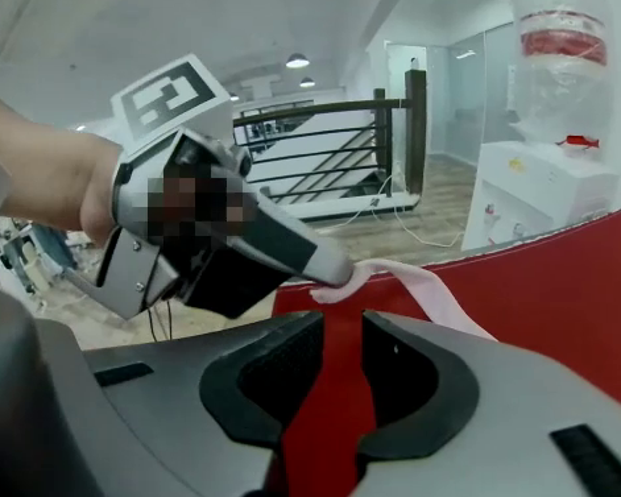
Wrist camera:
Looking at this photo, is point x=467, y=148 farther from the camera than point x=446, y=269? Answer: yes
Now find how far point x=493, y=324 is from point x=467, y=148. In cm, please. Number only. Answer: 395
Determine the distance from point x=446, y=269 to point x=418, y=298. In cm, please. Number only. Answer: 5
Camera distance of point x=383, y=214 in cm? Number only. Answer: 179
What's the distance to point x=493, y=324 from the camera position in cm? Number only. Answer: 13
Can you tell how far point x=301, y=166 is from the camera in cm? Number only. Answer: 208
